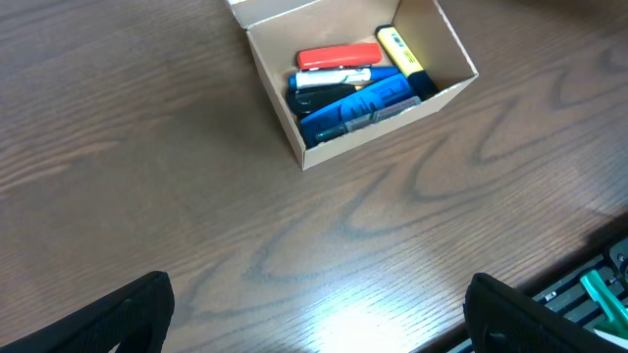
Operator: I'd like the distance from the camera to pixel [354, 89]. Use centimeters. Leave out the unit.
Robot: 38.8
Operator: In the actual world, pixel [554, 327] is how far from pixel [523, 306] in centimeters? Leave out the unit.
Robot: 0.9
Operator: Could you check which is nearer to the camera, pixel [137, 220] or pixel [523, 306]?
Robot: pixel [523, 306]
